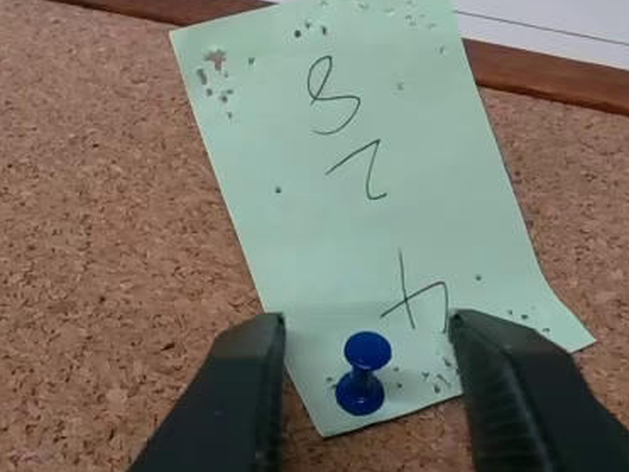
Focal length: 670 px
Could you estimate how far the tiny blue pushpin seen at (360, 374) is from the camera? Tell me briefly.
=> Approximately 4.0 inches.
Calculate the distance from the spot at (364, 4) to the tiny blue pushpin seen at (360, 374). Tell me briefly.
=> Around 2.6 inches, point to point.
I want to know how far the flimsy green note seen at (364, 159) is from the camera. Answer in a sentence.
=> I'd estimate 4.8 inches.
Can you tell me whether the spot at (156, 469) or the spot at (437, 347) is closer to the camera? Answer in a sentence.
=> It's the spot at (156, 469).
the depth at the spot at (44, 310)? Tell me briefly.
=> 4.5 inches.
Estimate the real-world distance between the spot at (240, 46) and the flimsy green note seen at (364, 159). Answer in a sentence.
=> My estimate is 1.2 inches.
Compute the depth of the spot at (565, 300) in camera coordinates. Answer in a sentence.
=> The camera is 4.8 inches from the spot at (565, 300).
